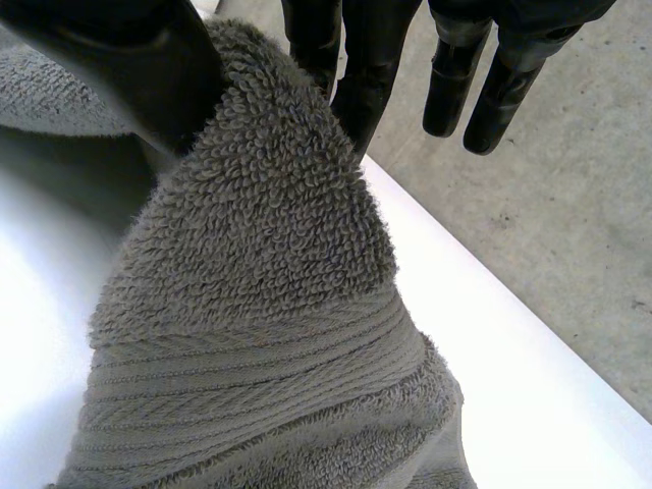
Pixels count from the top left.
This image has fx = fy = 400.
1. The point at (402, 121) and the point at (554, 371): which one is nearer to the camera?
point at (554, 371)
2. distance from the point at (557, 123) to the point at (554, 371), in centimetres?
33.9
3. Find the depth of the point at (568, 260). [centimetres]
57.3
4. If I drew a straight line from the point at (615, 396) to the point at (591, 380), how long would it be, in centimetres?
4.3
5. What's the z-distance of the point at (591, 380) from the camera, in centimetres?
53.8
